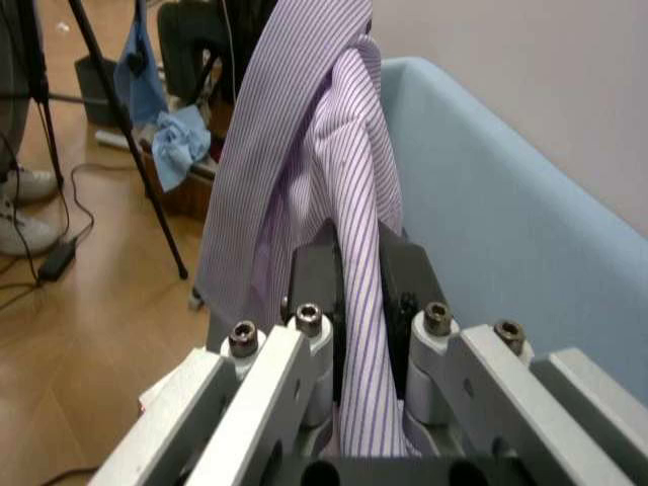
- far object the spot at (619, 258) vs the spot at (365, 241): The spot at (619, 258).
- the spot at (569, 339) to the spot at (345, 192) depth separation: 18.3 inches.
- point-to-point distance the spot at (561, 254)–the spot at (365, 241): 27.3 inches.
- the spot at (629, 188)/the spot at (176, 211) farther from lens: The spot at (176, 211).
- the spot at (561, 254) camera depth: 25.2 inches.
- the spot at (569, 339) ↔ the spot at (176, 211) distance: 53.7 inches.
